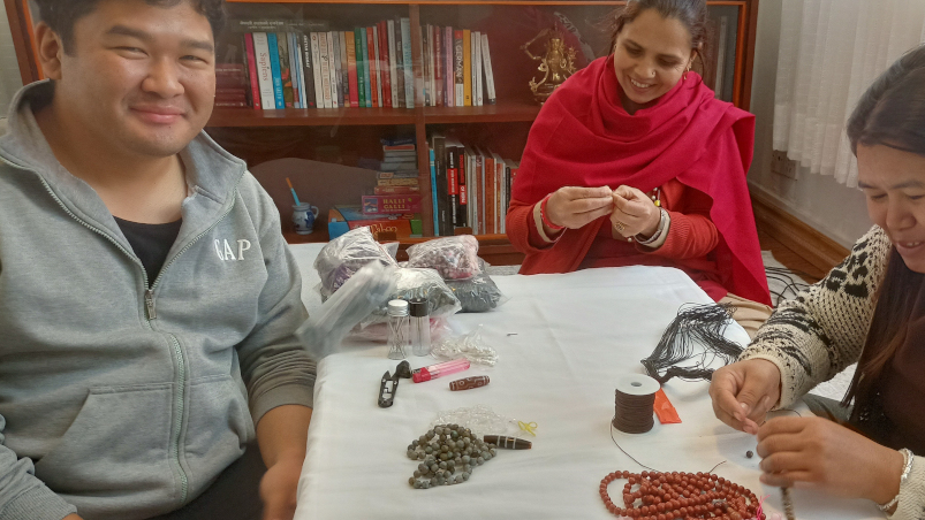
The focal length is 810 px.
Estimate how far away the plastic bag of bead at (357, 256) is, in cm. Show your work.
Edges: (321, 294), (394, 258)
True size across the line of sight ≈ 13.3 cm
Size in the image = √((394 - 321)² + (294 - 258)²) = 81 px
Distance = focal length · true size / size in the image = 810 · 13.3 / 81 = 133.0 cm
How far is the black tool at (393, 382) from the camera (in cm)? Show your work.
Edges: (408, 361), (378, 405)
True size across the line of sight ≈ 7.2 cm
Size in the image = √((408 - 378)² + (405 - 361)²) = 53 px
Distance = focal length · true size / size in the image = 810 · 7.2 / 53 = 110.0 cm
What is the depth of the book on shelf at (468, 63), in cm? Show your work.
Edges: (468, 29), (468, 106)
True size across the line of sight ≈ 27.2 cm
Size in the image = 106 - 29 = 77 px
Distance = focal length · true size / size in the image = 810 · 27.2 / 77 = 286.1 cm
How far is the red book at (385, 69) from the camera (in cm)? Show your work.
Edges: (381, 21), (387, 107)
True size across the line of sight ≈ 29.4 cm
Size in the image = √((387 - 381)² + (107 - 21)²) = 86 px
Distance = focal length · true size / size in the image = 810 · 29.4 / 86 = 276.9 cm
